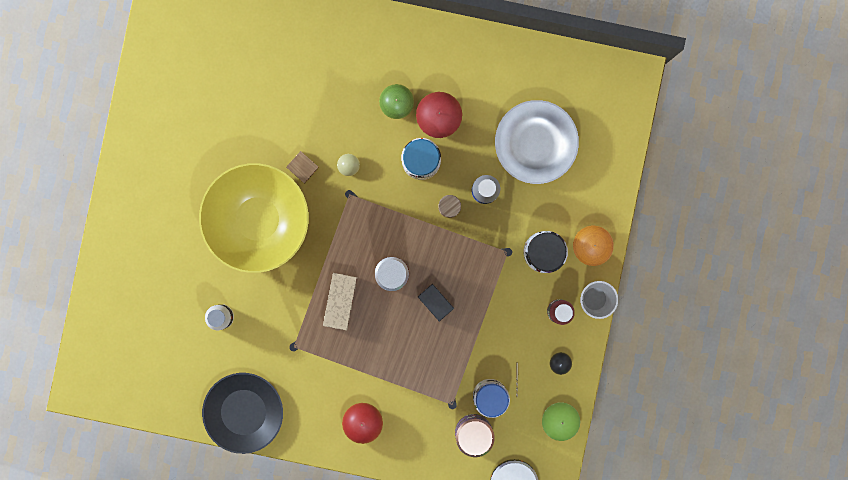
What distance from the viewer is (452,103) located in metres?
3.609

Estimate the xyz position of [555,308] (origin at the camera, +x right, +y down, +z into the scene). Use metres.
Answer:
(0.226, 0.118, 3.562)

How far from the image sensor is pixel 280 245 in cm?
365.4

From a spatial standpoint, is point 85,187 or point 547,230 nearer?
point 547,230

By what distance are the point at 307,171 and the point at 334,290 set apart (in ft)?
1.264

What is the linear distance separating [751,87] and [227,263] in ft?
4.438

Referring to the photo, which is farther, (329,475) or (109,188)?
(329,475)

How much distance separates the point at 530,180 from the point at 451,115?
0.182m

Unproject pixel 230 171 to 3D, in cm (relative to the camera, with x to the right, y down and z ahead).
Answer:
(-33.6, -11.9, 359.9)

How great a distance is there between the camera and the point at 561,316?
3.542 m

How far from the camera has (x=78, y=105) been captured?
14.395ft

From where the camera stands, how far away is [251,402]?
3.665 meters

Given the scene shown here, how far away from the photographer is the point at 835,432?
14.376 ft

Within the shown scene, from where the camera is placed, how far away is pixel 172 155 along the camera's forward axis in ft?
12.051

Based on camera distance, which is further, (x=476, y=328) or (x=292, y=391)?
(x=292, y=391)

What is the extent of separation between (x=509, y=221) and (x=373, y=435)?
1.467 feet

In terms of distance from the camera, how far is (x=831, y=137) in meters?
4.388
